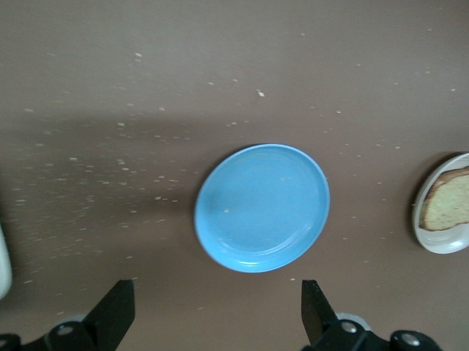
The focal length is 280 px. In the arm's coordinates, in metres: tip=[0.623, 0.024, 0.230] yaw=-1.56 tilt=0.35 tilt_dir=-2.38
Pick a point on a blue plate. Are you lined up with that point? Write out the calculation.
Blue plate: pixel (262, 202)
Where the gripper would land: (186, 168)
Offset right in the picture ≈ 0.105 m
Offset up in the picture ≈ -0.061 m
Picture right, in the arm's axes = (cos(yaw), sin(yaw)) = (cos(-1.56), sin(-1.56)) = (0.011, -1.000)
Picture up, in the arm's axes = (-sin(yaw), cos(yaw)) = (1.000, 0.011)
Move = offset right × picture right + offset up × picture up = 0.105 × (0.011, -1.000) + (-0.061) × (1.000, 0.011) = (-0.060, -0.106) m
New position = tip + move = (0.623, 0.024) + (-0.060, -0.106) = (0.563, -0.082) m
Distance to move = √((-0.060)² + (-0.106)²) = 0.122 m
Lined up (within 0.02 m)? 0.122 ≥ 0.02, so no
